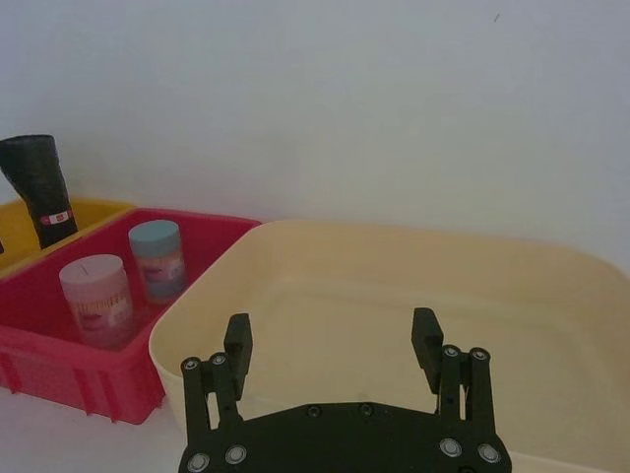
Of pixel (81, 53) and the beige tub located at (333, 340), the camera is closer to the beige tub located at (333, 340).
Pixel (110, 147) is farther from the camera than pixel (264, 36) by 0.11 metres.
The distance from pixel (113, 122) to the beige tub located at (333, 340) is 0.37 metres.
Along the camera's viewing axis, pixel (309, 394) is 0.32 metres out.
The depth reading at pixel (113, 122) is 0.47 metres.
